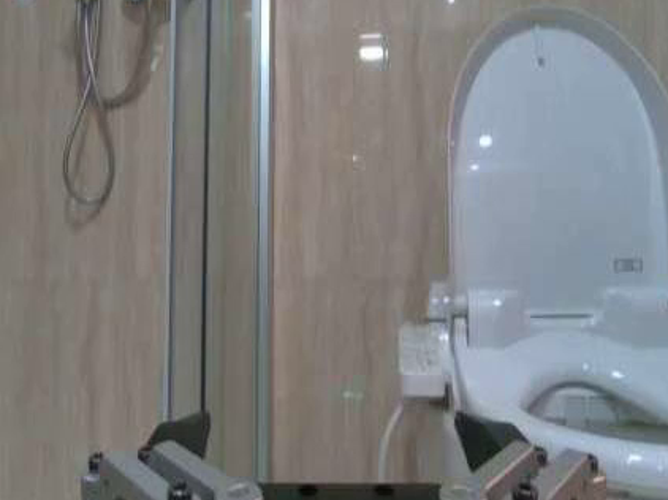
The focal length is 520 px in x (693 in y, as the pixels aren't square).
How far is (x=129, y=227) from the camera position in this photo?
4.194 feet

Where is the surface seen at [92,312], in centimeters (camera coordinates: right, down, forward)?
(-61.5, 11.9, 127.0)

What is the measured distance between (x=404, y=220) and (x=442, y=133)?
0.591 feet

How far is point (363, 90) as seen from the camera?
1.265 m

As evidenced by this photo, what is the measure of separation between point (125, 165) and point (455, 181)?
0.836 m

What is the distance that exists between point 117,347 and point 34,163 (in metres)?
0.434

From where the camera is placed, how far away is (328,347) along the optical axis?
4.015ft

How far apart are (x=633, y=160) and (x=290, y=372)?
2.546 ft

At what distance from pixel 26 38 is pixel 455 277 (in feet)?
3.980

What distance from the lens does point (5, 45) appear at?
133.8cm

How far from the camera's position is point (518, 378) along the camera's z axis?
2.685 ft

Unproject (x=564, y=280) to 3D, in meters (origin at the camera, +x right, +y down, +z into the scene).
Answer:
(0.397, 0.040, 0.912)

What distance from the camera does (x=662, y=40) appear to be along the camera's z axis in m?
1.221

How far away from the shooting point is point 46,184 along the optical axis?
4.274 feet

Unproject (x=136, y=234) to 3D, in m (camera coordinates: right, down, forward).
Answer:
(-0.501, -0.029, 1.275)

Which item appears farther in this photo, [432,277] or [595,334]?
[432,277]

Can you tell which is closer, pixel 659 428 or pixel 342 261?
pixel 659 428

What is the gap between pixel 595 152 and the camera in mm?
948

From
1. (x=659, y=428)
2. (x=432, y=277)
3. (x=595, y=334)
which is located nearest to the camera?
(x=659, y=428)

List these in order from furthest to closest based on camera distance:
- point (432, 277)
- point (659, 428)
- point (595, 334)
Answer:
point (432, 277) > point (595, 334) > point (659, 428)

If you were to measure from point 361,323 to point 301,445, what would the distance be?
25.9 centimetres

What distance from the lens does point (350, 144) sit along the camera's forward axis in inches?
49.52

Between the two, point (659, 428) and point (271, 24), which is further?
point (271, 24)
